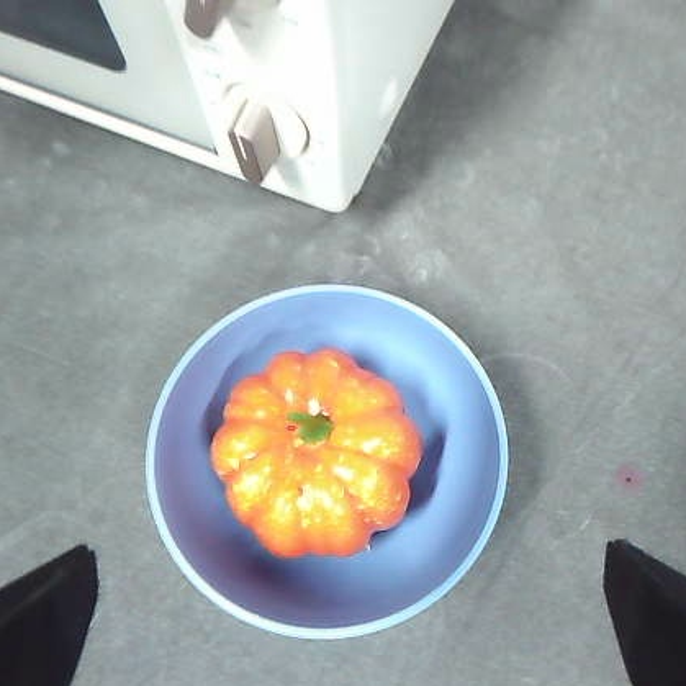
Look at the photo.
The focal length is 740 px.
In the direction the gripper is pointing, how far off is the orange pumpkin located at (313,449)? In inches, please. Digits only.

5.6

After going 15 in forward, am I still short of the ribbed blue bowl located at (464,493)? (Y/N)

N

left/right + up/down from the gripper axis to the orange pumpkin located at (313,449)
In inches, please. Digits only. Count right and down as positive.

[-0.6, 1.9]

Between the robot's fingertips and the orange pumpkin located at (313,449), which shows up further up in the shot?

the orange pumpkin located at (313,449)

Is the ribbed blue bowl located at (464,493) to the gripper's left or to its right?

right

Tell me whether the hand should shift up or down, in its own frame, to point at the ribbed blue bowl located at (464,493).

down

